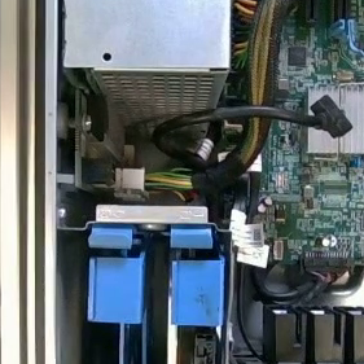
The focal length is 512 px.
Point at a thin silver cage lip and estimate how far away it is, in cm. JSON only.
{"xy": [152, 212], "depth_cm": 20.3}
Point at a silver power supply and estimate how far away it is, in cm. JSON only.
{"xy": [145, 12], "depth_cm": 18.9}
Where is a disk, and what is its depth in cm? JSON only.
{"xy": [117, 286], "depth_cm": 20.5}
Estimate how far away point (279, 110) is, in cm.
25.3
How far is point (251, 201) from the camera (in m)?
0.288
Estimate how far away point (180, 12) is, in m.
0.188
